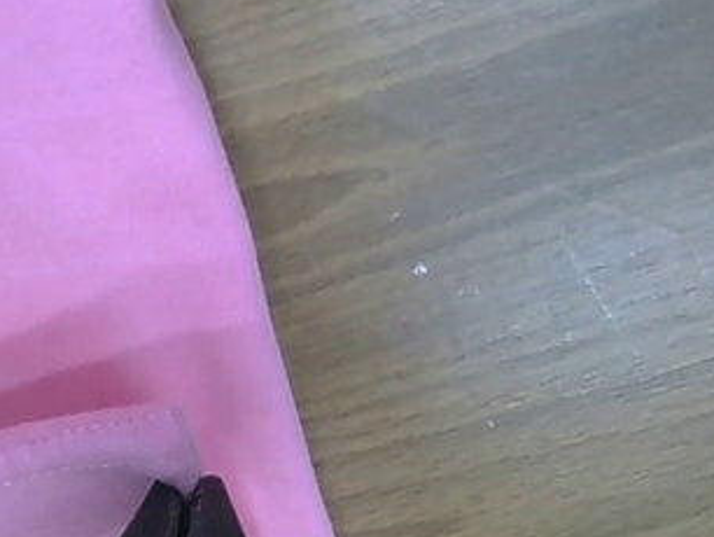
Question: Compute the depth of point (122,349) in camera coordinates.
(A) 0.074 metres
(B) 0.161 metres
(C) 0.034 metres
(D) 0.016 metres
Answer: (B)

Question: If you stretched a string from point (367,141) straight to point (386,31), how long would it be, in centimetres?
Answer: 1.8 centimetres

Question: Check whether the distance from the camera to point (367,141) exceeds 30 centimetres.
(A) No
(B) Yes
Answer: (A)

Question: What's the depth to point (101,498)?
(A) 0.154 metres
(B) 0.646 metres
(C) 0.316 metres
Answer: (A)

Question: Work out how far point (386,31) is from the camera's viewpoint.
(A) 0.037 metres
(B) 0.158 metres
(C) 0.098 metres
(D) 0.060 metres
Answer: (B)

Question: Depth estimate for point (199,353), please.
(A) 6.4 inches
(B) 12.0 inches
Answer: (A)

